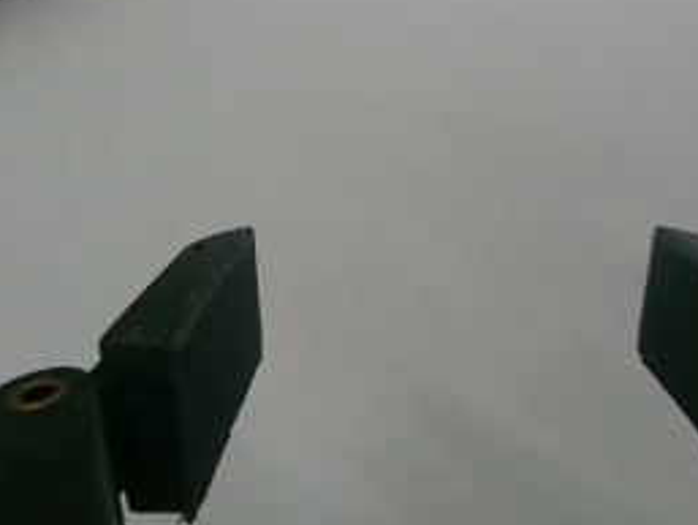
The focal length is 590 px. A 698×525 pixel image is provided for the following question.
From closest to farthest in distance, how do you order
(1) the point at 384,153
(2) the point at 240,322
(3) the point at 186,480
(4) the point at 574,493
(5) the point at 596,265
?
(3) the point at 186,480, (2) the point at 240,322, (4) the point at 574,493, (5) the point at 596,265, (1) the point at 384,153

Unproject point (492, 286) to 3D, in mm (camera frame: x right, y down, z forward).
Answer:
(45, 8, 181)

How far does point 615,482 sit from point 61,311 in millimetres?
182

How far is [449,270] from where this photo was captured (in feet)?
0.61

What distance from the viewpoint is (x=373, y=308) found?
18.6cm

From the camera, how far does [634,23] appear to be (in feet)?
0.74

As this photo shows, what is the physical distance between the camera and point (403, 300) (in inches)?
7.31

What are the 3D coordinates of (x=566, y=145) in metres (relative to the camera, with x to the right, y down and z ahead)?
(0.078, -0.042, 0.203)

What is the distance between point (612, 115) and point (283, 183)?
0.402 ft

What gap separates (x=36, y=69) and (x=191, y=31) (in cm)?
7.5

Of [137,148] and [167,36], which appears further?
[167,36]

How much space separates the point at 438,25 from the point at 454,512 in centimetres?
19.2

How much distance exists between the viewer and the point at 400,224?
0.657ft

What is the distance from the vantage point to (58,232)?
0.753 ft

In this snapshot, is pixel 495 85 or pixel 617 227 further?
pixel 495 85

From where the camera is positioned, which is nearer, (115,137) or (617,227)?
(617,227)

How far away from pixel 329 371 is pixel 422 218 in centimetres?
6.0

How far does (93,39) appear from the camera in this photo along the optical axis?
28.9cm

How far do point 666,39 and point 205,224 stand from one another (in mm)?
191

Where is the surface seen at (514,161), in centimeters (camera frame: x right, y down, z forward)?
(5.9, -3.6, 20.4)

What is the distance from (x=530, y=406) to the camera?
161 mm

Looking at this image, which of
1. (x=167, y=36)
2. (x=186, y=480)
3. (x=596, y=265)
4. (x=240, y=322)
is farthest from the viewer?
(x=167, y=36)

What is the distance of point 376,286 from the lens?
19.0 cm
